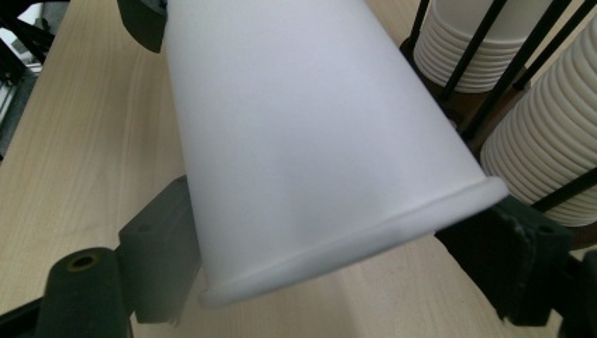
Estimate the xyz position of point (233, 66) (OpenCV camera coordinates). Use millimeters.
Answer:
(-16, -25, 74)

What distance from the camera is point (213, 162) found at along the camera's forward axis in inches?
2.80

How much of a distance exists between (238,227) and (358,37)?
0.176 ft

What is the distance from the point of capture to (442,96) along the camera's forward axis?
23.3 centimetres

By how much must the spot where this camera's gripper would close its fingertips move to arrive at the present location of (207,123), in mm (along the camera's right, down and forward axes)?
(-31, -18, -38)

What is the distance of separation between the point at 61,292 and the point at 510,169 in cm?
20.7

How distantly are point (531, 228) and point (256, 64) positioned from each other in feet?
0.232

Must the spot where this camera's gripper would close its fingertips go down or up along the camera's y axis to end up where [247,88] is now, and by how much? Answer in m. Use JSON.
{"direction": "up", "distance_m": 0.025}

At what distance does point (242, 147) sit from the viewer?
0.067 metres

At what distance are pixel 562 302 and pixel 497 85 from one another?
0.495 feet

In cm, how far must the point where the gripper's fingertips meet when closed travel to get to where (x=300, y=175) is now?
5.2

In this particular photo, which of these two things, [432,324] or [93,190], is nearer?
[432,324]

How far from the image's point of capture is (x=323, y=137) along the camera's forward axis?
6.3 centimetres

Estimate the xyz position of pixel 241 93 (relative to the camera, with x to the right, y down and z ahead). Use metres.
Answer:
(-0.013, -0.017, 0.071)

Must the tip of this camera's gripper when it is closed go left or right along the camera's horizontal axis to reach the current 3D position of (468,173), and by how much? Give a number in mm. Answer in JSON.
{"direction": "right", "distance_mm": 26}

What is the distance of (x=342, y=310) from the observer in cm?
16.5

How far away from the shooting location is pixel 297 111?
2.58 inches

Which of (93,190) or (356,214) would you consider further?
(93,190)

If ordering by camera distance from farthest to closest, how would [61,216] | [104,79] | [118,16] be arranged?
[118,16]
[104,79]
[61,216]

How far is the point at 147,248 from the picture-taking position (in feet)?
0.214

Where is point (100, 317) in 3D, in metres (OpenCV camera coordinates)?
(-0.033, 0.025, 0.051)

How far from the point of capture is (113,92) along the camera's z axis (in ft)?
0.832

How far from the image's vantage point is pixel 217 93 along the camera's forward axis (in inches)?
2.93

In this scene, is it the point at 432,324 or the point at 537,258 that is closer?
the point at 537,258

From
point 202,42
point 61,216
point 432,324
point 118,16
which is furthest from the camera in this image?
point 118,16

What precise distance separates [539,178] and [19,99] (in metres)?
1.487

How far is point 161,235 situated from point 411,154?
5.6 centimetres
